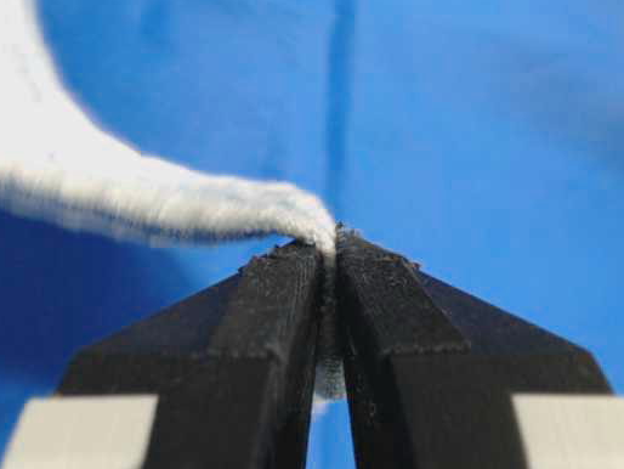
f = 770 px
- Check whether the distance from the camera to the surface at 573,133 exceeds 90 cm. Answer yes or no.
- no
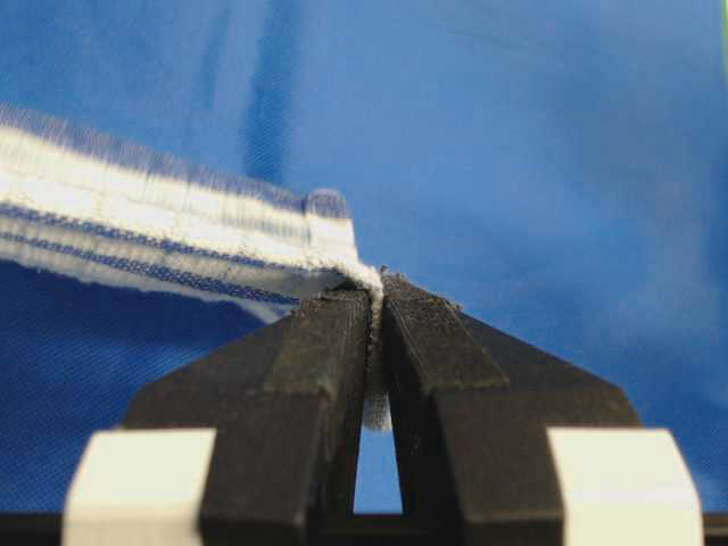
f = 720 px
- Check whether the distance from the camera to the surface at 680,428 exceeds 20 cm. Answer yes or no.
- yes
